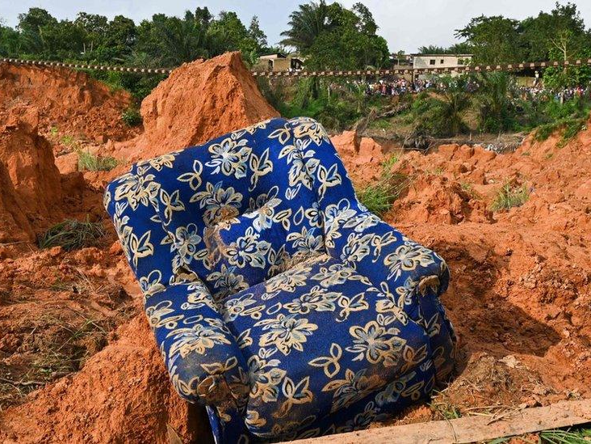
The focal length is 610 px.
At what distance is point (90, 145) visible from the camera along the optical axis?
12.2 meters

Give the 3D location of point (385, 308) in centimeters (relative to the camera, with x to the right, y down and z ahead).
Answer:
(35, 33, 234)

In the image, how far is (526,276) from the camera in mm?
3224

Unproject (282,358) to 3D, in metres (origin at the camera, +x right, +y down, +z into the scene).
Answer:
(-0.04, 0.49, 2.16)

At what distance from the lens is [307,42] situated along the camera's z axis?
35.6 meters

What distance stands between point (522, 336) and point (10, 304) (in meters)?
2.89

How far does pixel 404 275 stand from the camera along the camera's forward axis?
91.3 inches

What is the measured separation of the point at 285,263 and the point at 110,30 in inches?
941

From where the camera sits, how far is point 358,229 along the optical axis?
2.71 m

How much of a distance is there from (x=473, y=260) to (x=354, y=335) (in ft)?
4.77

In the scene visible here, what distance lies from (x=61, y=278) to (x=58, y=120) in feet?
33.4

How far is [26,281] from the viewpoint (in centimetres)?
408

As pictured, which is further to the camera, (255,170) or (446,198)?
(446,198)

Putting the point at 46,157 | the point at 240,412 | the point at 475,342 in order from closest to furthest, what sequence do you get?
1. the point at 240,412
2. the point at 475,342
3. the point at 46,157

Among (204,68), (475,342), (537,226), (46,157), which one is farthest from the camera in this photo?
(204,68)

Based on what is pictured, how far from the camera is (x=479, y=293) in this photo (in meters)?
3.26

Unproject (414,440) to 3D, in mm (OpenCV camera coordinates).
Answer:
(406, 742, 2058)

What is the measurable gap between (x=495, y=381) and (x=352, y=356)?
64 cm

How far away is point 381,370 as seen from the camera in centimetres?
220

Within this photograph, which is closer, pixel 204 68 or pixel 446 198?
pixel 446 198

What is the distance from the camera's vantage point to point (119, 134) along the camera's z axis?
1333cm

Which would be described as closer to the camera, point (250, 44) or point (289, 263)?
point (289, 263)

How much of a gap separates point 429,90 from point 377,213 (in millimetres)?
16992
